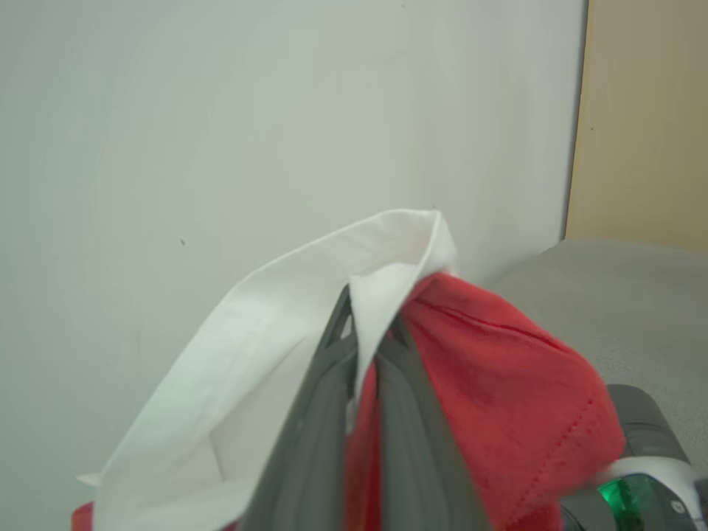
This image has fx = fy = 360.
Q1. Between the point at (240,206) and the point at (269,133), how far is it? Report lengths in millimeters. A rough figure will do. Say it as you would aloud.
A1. One hundred twenty-two millimetres.

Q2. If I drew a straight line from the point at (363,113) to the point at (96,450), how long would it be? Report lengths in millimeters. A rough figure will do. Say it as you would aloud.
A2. Six hundred eighty-two millimetres.

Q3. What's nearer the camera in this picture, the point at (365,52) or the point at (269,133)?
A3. The point at (269,133).

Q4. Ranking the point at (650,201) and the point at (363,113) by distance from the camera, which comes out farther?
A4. The point at (650,201).

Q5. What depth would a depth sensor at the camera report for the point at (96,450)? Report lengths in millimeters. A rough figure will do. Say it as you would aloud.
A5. Four hundred fifty-five millimetres.

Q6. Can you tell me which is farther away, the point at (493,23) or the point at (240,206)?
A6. The point at (493,23).

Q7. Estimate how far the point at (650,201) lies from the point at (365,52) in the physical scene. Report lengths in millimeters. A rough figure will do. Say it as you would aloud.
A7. Nine hundred seventy-seven millimetres.

